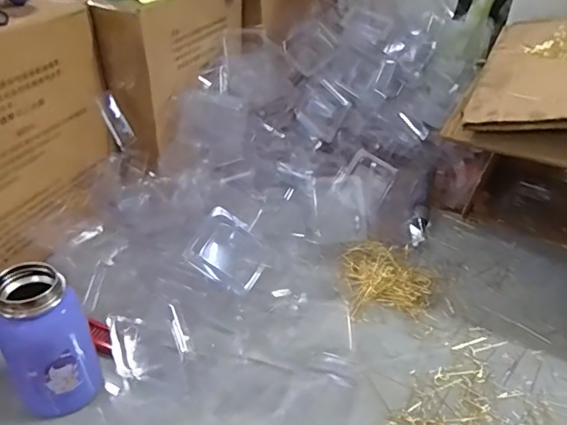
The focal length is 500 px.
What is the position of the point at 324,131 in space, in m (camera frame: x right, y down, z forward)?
(0.066, -0.122, 0.816)

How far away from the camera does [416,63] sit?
94.0 centimetres

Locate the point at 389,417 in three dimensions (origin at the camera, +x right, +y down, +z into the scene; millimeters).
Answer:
(106, 207, 475)

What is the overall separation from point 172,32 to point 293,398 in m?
0.515

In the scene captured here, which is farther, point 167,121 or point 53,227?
point 167,121

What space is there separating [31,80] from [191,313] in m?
0.324

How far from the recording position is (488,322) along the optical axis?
0.603m

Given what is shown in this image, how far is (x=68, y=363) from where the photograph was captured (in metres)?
0.432

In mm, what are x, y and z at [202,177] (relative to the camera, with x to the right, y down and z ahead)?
(-119, -45, 740)

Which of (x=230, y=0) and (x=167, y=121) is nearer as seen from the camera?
(x=167, y=121)

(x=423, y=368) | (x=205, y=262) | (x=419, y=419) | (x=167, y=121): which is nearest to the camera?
(x=419, y=419)

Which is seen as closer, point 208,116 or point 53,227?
point 53,227

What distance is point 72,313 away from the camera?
43.8cm

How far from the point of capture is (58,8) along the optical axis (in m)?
0.626

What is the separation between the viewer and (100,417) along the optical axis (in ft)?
1.551

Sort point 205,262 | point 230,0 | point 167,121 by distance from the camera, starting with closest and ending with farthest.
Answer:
1. point 205,262
2. point 167,121
3. point 230,0

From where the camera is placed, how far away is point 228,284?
23.86 inches

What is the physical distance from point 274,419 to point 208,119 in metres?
0.445

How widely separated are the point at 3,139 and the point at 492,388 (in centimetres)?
60.4

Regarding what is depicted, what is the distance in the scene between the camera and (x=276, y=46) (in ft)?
2.768

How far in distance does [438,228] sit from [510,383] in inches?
11.62

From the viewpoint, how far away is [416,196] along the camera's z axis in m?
0.795

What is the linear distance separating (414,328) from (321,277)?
0.133 m
